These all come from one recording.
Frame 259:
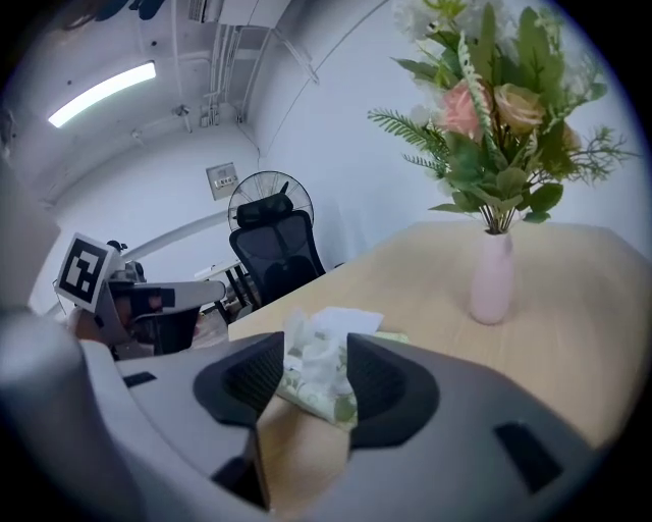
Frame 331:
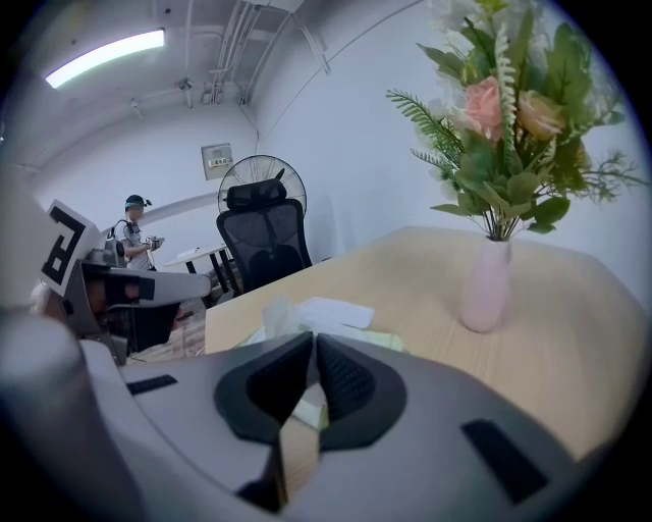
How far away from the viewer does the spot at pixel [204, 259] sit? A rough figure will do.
Roughly 210 cm.
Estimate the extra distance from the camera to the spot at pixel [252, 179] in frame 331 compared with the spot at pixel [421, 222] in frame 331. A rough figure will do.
Roughly 35 cm.
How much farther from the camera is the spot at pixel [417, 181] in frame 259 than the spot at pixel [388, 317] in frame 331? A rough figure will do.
48 cm.
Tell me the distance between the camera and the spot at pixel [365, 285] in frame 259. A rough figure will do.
Roughly 35 cm.
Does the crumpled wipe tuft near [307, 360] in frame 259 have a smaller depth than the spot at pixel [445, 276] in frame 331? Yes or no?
Yes.
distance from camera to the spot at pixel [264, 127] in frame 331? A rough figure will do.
Roughly 176 cm.
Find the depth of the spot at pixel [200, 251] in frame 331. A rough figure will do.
Roughly 143 cm.
